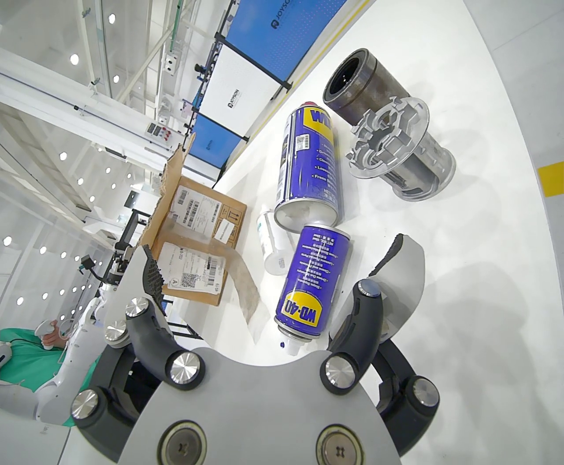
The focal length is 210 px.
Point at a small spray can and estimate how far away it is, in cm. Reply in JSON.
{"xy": [311, 278], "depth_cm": 17.9}
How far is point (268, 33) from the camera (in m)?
2.35
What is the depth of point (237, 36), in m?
2.46
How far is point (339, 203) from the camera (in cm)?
23.0
